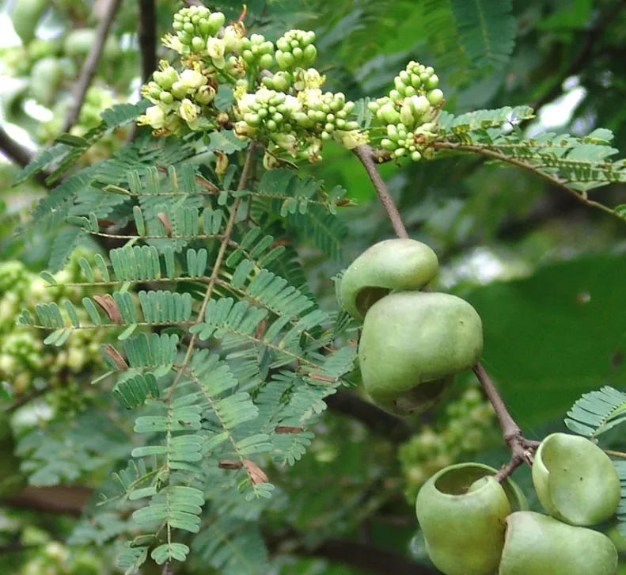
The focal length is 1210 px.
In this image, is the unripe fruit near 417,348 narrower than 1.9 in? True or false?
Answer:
True
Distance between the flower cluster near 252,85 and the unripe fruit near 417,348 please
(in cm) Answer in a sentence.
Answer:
The segment joining the flower cluster near 252,85 and the unripe fruit near 417,348 has a length of 10.2 cm.
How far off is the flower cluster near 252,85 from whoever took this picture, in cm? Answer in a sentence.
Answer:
Along the camera's viewing axis, the flower cluster near 252,85 is 34.3 cm out.
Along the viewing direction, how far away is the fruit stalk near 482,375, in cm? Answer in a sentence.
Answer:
The range from the camera to the fruit stalk near 482,375 is 29.4 cm.
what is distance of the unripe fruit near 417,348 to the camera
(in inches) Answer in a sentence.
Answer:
The range from the camera to the unripe fruit near 417,348 is 11.1 in.
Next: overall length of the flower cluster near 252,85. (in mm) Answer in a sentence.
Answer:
Lengthwise, the flower cluster near 252,85 comes in at around 60 mm.
